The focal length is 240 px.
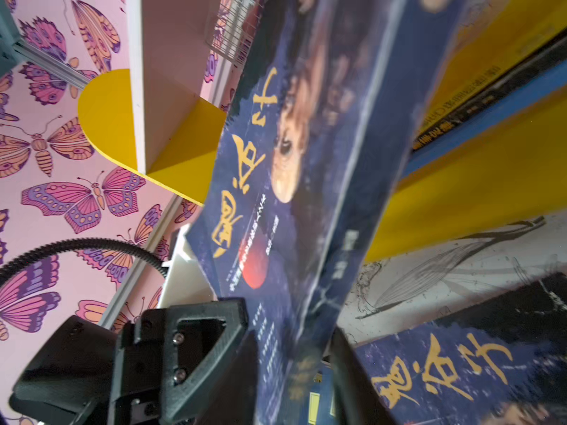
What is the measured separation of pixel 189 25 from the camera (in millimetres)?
276

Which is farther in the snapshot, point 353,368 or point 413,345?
point 413,345

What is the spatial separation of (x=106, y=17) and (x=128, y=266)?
1.918 ft

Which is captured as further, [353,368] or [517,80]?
[517,80]

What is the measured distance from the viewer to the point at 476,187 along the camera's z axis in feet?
0.962

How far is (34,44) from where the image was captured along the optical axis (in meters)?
0.711

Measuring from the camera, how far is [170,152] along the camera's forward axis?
1.392 feet

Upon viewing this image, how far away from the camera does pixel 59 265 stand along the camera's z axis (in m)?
0.631

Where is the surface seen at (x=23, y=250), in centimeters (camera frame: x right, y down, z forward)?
(-63.3, 8.7, 61.2)

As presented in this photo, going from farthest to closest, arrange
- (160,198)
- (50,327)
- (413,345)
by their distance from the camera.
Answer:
(160,198), (50,327), (413,345)

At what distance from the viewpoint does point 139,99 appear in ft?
0.849

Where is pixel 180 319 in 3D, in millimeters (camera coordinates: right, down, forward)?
(-71, 70, 172)

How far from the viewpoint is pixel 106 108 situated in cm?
40.0

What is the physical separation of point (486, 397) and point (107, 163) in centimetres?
92.9

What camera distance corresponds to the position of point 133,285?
0.659 meters

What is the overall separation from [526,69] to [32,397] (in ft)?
1.357

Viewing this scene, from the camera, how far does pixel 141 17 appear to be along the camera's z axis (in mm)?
187

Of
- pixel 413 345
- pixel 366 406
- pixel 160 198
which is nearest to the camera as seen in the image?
pixel 366 406

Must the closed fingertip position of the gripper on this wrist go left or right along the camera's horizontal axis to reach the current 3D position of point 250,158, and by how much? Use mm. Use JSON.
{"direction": "left", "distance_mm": 23}

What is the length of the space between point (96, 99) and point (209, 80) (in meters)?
0.283

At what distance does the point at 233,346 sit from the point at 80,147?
0.854m

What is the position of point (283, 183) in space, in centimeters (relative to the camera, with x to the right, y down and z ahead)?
(0.0, -1.2, 10.5)

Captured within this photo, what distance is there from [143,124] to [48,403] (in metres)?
0.259

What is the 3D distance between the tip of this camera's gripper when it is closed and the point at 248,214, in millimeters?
68

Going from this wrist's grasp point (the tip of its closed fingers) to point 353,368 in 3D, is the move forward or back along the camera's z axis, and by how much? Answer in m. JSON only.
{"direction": "back", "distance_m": 0.024}

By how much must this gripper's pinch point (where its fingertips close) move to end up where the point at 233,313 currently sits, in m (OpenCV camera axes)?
(-0.032, 0.007, 0.047)

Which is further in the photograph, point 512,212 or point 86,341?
point 512,212
